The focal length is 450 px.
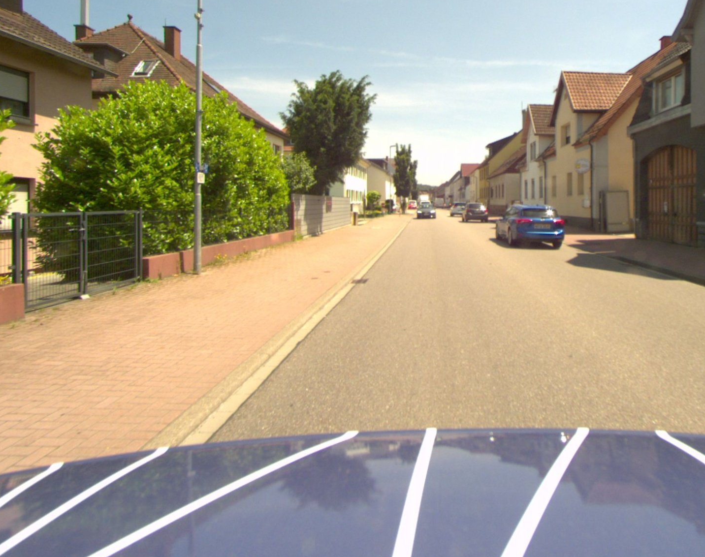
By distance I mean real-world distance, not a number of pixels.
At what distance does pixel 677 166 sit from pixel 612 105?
32.8 feet

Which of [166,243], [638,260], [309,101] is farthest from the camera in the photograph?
[309,101]

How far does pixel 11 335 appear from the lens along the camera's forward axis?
6259 mm

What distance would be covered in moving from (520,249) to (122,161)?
11005mm

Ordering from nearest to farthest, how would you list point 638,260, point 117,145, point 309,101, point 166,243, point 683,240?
point 117,145
point 166,243
point 638,260
point 683,240
point 309,101

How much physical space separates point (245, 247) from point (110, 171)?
4447 millimetres

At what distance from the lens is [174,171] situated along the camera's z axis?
929 centimetres

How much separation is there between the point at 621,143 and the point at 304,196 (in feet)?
49.9

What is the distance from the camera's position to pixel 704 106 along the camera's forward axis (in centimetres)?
1100

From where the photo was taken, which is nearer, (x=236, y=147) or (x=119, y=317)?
(x=119, y=317)

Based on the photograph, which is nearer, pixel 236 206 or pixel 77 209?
pixel 77 209

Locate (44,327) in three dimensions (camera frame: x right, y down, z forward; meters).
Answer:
(-3.75, 0.53, 6.60)

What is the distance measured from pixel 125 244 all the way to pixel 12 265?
2.63 meters

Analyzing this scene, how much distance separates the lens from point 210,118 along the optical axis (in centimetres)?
1073

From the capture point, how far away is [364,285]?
9.43m

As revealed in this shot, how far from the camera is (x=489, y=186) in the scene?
188ft

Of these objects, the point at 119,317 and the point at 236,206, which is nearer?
the point at 119,317

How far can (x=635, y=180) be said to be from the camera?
15.8 meters

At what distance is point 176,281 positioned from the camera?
955cm

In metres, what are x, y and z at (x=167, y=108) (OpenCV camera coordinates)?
(-3.76, -3.58, 9.71)

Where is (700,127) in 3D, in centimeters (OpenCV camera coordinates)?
(1034, -437, 1125)

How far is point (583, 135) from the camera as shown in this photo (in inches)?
862

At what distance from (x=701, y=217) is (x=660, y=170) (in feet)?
11.2
